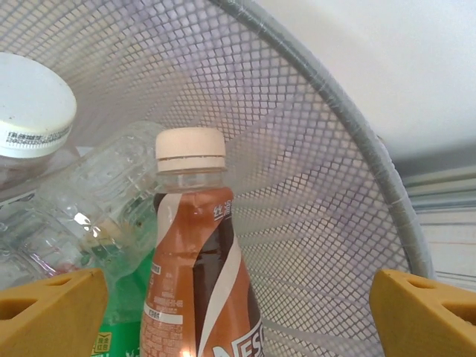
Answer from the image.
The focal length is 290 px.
Query: How far is the brown-labelled bottle at pixel (194, 268) from my fingertips, in m? Digits only.
Result: 0.029
